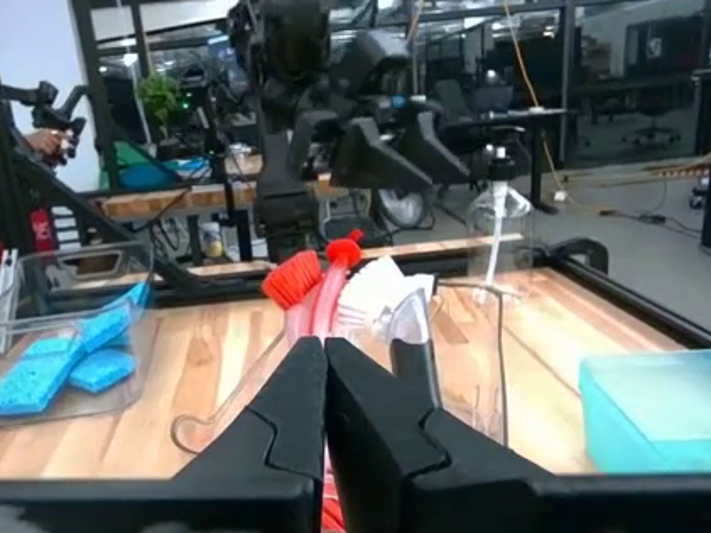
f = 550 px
estimated 3D distance, the spot at pixel column 245, row 434 to the spot at pixel column 627, row 451: 35.3 centimetres
farther from camera (the spot at pixel column 26, row 242 vs the spot at pixel column 53, row 68): the spot at pixel column 53, row 68
the spot at pixel column 669, row 209 ↔ the spot at pixel column 615, row 115 distance: 97.0 centimetres
closer to camera (the spot at pixel column 627, row 451 vs the spot at pixel column 615, row 115): the spot at pixel column 627, row 451
